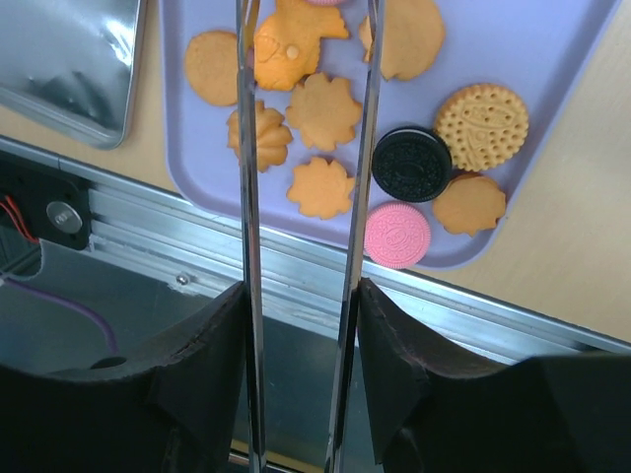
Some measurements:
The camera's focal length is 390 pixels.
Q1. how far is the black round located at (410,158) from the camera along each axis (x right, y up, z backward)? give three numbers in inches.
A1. 2.1, 1.8, -8.6

